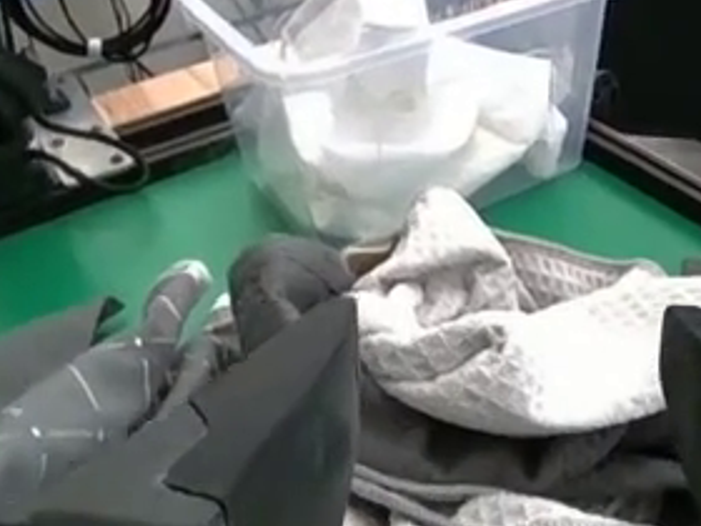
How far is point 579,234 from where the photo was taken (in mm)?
520

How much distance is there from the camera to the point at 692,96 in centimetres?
199.0

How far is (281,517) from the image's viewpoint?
7.9 centimetres

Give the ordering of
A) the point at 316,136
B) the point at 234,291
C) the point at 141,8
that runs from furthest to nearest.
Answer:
1. the point at 141,8
2. the point at 316,136
3. the point at 234,291

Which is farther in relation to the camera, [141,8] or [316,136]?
[141,8]

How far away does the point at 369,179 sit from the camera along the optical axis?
483mm

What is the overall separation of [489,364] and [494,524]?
4.9 centimetres

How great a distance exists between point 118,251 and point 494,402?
14.28 inches

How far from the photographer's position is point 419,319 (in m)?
0.332

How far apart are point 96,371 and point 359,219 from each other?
246 mm

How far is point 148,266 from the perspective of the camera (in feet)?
1.793

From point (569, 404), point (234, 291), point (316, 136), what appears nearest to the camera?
point (569, 404)

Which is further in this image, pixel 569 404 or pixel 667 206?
pixel 667 206

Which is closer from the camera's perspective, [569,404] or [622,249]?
[569,404]

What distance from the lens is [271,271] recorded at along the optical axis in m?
0.303

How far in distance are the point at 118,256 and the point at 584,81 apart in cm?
33.4

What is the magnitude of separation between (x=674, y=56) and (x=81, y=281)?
5.848ft

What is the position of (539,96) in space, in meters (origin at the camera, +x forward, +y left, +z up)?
(0.521, -0.126, 0.111)

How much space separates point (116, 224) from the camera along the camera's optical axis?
23.10 inches

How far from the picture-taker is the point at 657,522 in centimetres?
30.0

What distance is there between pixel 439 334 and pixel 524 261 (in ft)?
0.407

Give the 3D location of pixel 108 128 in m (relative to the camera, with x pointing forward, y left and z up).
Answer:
(0.658, 0.189, 0.108)

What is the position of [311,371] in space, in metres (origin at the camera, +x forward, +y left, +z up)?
(0.085, 0.004, -0.011)
